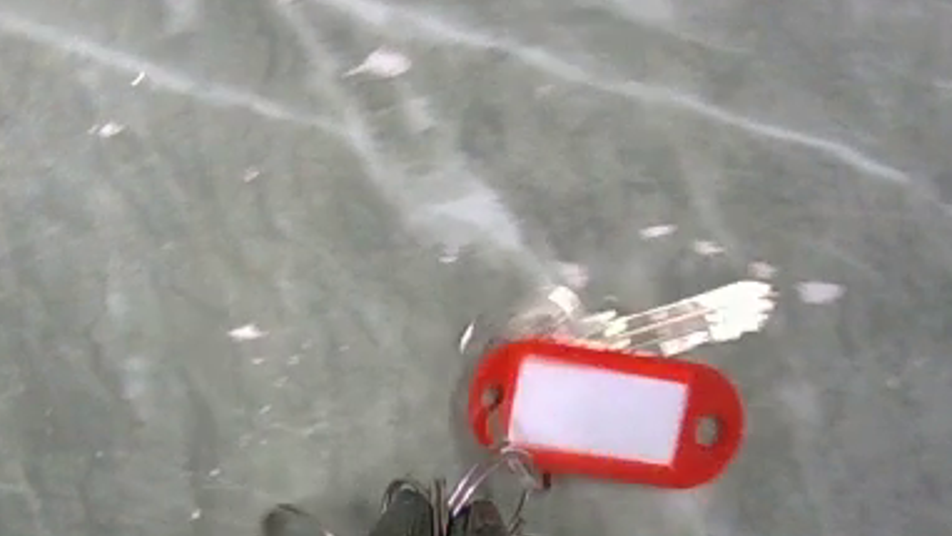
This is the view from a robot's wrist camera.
Operator: To pick up the red-tagged key located at (599, 415), how wide is it across? Tell me briefly.
Robot: About 2.1 centimeters across.
Operator: What's the camera depth reading for the red-tagged key located at (599, 415)? Tell me briefly.
Robot: 16.5 centimeters, roughly.
Operator: Please tell me how long the red-tagged key located at (599, 415) is. Answer in a sentence.
Robot: It's about 4.8 centimeters long.
